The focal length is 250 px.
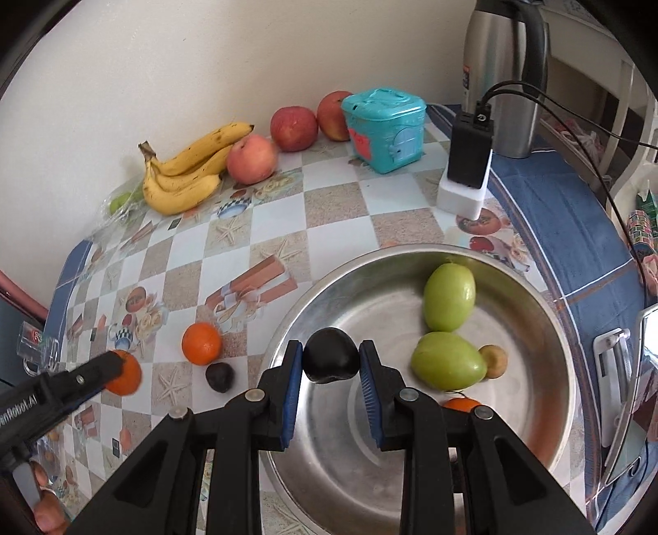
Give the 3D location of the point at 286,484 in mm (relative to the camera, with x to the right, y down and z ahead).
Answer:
(-27, 131, 125)

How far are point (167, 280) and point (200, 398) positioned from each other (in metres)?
0.16

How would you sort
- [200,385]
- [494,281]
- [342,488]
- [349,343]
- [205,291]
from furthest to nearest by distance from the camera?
[205,291] → [200,385] → [494,281] → [342,488] → [349,343]

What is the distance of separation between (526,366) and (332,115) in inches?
14.22

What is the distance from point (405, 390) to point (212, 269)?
24.7 cm

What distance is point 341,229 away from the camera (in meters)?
0.25

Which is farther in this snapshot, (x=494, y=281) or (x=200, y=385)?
(x=200, y=385)

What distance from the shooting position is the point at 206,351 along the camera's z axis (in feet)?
0.64

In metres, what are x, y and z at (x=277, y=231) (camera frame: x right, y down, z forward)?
(-0.054, -0.056, 0.265)

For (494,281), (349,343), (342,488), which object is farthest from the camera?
(494,281)

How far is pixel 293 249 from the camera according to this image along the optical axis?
24.8 centimetres

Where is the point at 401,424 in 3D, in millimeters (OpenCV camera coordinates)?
(23, 44, 67)

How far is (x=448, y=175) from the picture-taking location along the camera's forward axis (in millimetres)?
208

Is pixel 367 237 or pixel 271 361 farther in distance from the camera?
pixel 367 237

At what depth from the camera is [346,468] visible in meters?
0.15

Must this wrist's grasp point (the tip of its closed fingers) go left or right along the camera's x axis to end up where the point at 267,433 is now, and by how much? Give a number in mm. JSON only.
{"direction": "left", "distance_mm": 19}

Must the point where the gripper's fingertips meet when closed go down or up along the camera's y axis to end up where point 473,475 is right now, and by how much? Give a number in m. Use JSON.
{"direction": "down", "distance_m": 0.018}

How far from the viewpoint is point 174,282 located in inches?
10.65

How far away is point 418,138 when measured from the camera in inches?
9.63

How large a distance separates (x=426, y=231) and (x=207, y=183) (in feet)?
0.97

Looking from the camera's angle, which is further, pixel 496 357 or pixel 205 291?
pixel 205 291

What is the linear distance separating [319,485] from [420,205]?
0.27m

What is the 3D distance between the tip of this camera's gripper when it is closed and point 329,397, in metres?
0.07

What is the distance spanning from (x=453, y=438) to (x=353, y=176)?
28.4cm

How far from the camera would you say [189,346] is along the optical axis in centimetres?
19.1

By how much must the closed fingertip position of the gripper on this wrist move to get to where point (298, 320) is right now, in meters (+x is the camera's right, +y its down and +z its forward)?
(-0.022, -0.010, 0.051)

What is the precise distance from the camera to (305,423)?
167 millimetres
